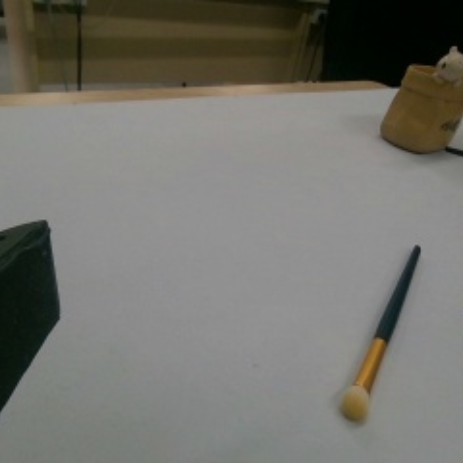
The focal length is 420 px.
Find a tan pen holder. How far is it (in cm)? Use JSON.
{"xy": [425, 110], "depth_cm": 43.0}
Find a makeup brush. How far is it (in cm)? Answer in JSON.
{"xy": [357, 394], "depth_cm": 17.7}
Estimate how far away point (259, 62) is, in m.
1.91
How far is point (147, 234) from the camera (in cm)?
26.4
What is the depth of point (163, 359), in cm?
18.8
